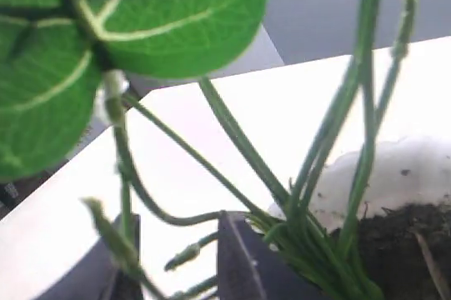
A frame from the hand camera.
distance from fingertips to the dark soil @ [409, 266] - 4 in
